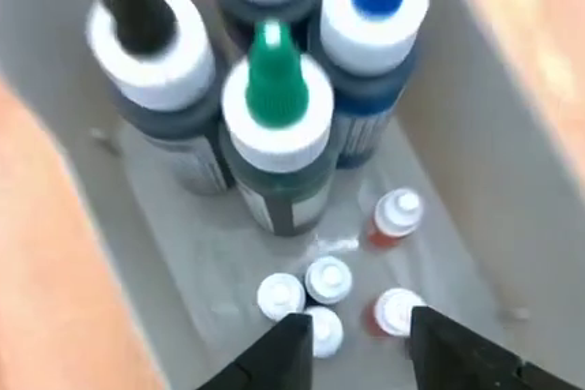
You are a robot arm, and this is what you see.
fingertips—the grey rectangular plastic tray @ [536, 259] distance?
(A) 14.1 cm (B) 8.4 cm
(B)
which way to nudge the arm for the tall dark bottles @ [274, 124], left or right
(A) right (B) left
(B)
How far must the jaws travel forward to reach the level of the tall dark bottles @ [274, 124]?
1.1 cm
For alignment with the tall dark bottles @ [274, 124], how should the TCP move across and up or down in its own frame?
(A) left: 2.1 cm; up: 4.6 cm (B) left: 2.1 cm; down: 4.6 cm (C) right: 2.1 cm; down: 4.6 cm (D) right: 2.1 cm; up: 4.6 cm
(A)
